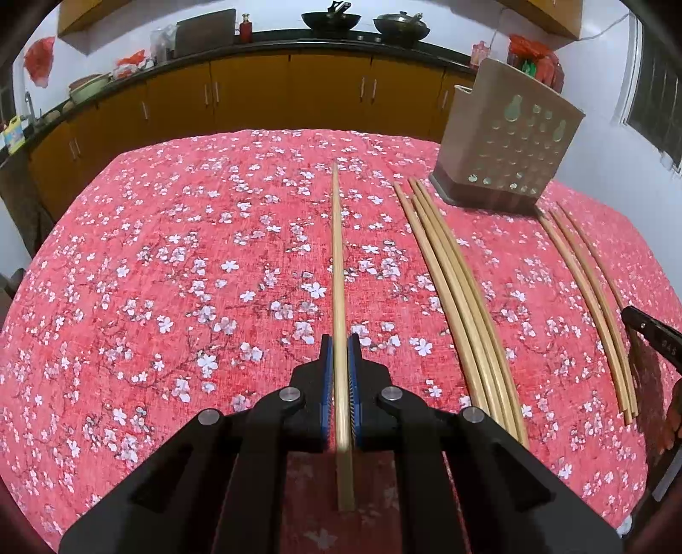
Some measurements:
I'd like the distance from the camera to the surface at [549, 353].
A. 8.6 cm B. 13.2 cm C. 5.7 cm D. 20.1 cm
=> B
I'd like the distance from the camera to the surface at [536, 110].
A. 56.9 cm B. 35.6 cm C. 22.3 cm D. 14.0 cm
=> D
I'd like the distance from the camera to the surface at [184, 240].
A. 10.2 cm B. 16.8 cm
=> B
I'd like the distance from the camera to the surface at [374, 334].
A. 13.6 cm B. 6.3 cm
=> A
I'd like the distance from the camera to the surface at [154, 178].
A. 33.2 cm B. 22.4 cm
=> B
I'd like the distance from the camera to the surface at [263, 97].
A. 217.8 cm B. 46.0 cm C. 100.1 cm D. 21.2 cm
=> C
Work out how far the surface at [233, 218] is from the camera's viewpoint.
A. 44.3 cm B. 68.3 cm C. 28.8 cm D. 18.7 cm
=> D
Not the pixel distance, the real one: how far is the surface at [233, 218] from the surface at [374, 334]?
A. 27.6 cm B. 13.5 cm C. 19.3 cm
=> B
